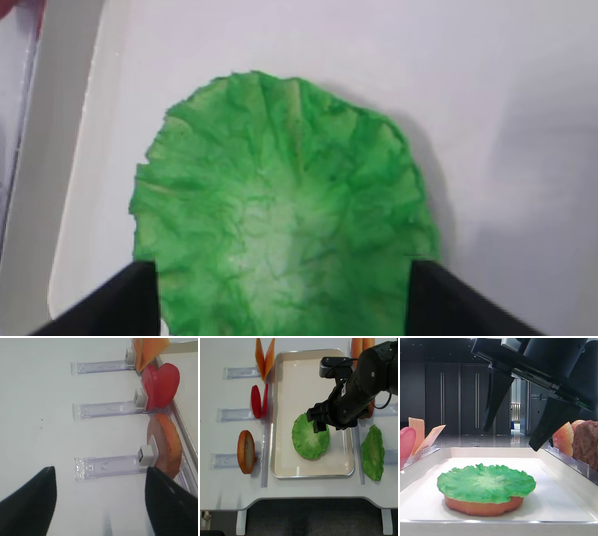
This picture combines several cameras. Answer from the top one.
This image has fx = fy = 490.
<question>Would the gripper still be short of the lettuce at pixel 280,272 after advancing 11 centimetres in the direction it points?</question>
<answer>no</answer>
